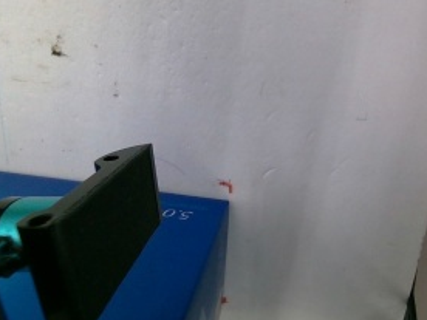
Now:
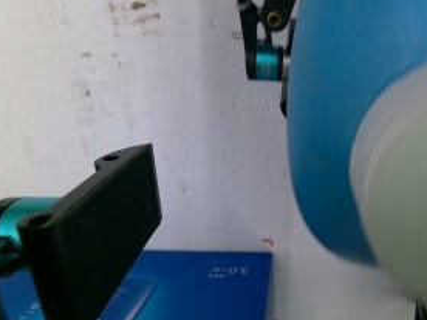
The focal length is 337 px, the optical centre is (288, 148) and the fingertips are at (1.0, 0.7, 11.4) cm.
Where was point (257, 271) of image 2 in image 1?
[203, 218]
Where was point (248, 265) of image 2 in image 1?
[193, 209]
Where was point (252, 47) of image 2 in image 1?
out of view
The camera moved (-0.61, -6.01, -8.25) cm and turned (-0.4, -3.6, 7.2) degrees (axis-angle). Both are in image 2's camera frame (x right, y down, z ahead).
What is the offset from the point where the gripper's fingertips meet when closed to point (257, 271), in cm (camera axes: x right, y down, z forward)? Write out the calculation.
Same point in image 1: (203, 218)
Lens distortion: small
With the camera's turn undone = (203, 218) rotated by (0.4, 3.6, -7.2) degrees = (234, 223)
Shift in y = 223 − 271 = -48 px
Pixels from centre = 223 − 148 = 75 px
Depth = (focal length × move down − pixels from centre × move ahead) ÷ shift = (337 × (-6.01) − 75 × (-8.25)) ÷ (-48) = (-2025.37 − (-618.75)) ÷ (-48) = -1406.62 ÷ (-48) = 29.3 cm
Right of the camera = (x − centre x) × depth ÷ focal length = (257 − 288) × 29.3 ÷ 337 = -2.7 cm
Down from the camera = (y − centre y) × depth ÷ focal length = (271 − 148) × 29.3 ÷ 337 = 10.7 cm
From the fingertips = (right, down, depth) − fingertips = (-2.7, 10.7, 29.3) − (1.0, 0.7, 11.4) = (-3.7, 10.0, 17.9) cm
Would closing now pinch that exact spot? no
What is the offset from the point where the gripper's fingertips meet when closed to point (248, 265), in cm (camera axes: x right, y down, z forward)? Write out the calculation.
Same point in image 1: (193, 209)
Lens distortion: small
With the camera's turn undone = (193, 209) rotated by (0.4, 3.6, -7.2) degrees = (224, 216)
Shift in y = 216 − 265 = -49 px
Pixels from centre = 216 − 148 = 68 px
Depth = (focal length × move down − pixels from centre × move ahead) ÷ shift = (337 × (-6.01) − 68 × (-8.25)) ÷ (-49) = (-2025.37 − (-561)) ÷ (-49) = -1464.37 ÷ (-49) = 29.9 cm
Right of the camera = (x − centre x) × depth ÷ focal length = (248 − 288) × 29.9 ÷ 337 = -3.5 cm
Down from the camera = (y − centre y) × depth ÷ focal length = (265 − 148) × 29.9 ÷ 337 = 10.4 cm
From the fingertips = (right, down, depth) − fingertips = (-3.5, 10.4, 29.9) − (1.0, 0.7, 11.4) = (-4.5, 9.7, 18.5) cm
Would closing now pinch that exact spot? no
